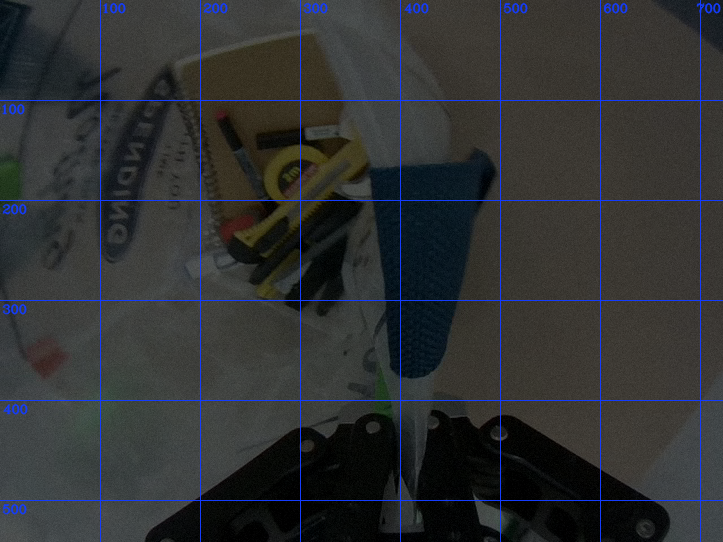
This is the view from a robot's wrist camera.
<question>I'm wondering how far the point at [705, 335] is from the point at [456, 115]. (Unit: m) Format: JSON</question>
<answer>{"value_m": 0.445}</answer>
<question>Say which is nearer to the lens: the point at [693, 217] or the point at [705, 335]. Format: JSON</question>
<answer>{"value": "point at [693, 217]"}</answer>
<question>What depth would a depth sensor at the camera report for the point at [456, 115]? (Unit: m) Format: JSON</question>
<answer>{"value_m": 0.339}</answer>
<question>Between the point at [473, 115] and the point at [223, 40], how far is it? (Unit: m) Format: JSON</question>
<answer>{"value_m": 0.240}</answer>
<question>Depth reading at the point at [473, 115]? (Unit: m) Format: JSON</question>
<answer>{"value_m": 0.338}</answer>
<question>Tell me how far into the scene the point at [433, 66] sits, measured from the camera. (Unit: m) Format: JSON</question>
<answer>{"value_m": 0.323}</answer>
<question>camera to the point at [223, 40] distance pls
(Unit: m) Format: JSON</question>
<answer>{"value_m": 0.314}</answer>
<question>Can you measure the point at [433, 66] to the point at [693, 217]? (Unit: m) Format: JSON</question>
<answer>{"value_m": 0.335}</answer>
